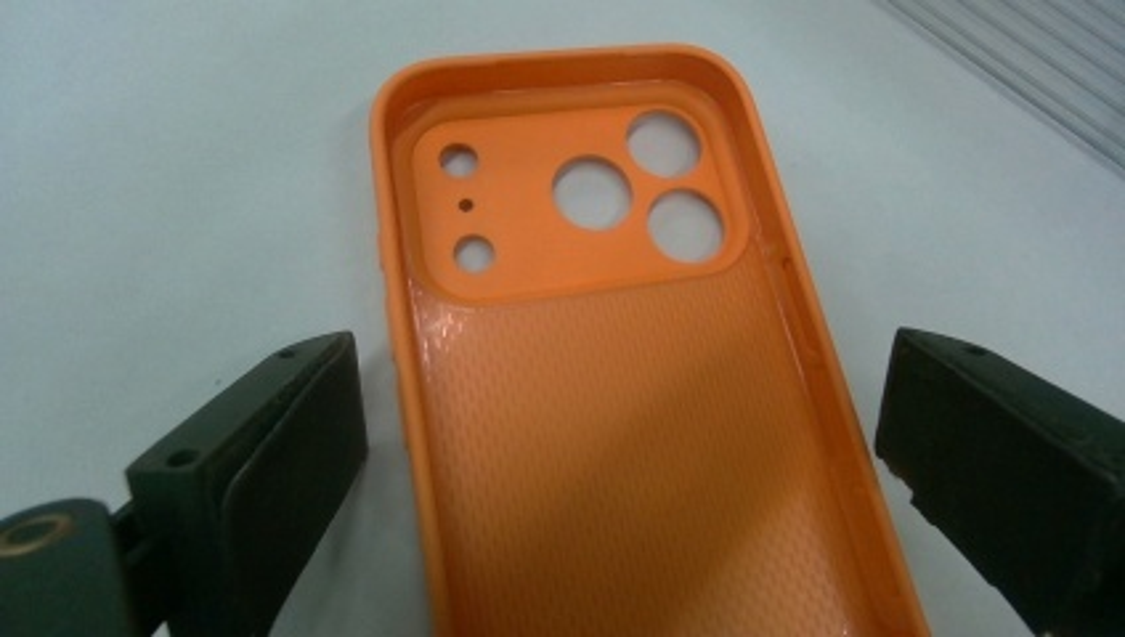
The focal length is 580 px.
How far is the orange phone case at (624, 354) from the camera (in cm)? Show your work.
True span ~ 7.9 cm
Edges: (399, 383), (826, 329)
Span in pixels = sqrt((826 - 399)**2 + (383 - 329)**2) = 430 px
Distance from the camera = focal length * true span / span in pixels = 580 * 7.9 / 430 = 10.7 cm
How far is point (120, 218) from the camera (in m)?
0.11
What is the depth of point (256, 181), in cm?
11.2
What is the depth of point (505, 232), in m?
0.11
